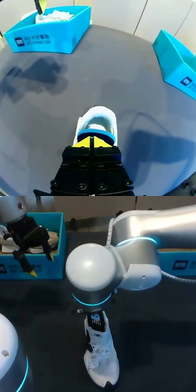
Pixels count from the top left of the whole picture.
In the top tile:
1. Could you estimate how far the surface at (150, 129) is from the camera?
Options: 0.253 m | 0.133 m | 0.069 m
0.253 m
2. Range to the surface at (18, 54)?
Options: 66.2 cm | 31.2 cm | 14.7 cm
31.2 cm
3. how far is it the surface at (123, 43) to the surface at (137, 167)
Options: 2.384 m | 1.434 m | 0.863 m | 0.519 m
0.519 m
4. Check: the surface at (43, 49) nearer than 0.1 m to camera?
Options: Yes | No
No
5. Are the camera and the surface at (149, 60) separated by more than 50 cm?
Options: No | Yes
No
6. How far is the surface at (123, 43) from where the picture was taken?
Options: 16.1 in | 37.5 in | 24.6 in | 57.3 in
16.1 in
